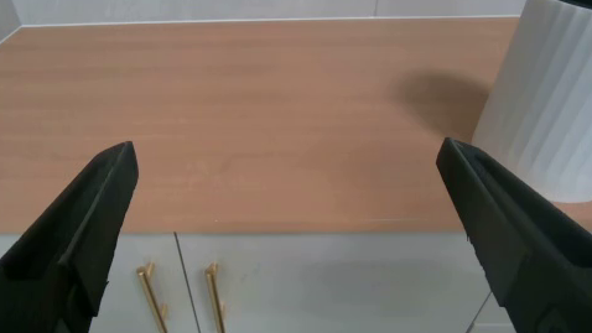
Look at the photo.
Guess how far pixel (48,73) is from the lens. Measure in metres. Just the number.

0.682

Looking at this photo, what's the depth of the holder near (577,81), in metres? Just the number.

0.399

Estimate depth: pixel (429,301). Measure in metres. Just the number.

0.575

